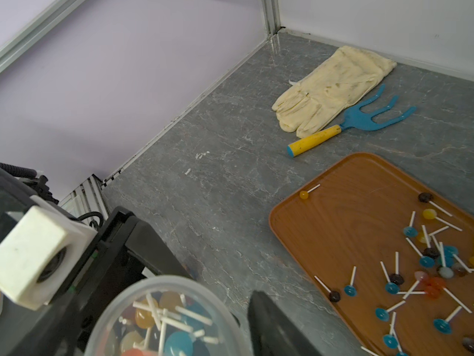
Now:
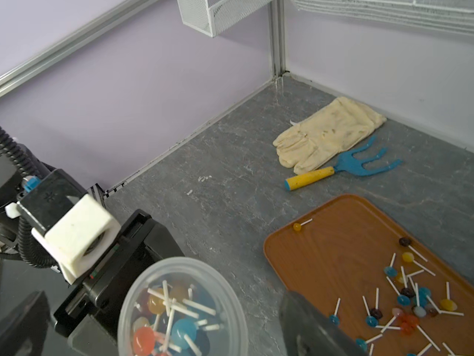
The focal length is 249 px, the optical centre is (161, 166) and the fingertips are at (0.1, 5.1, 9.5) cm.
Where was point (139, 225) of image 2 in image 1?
[119, 224]
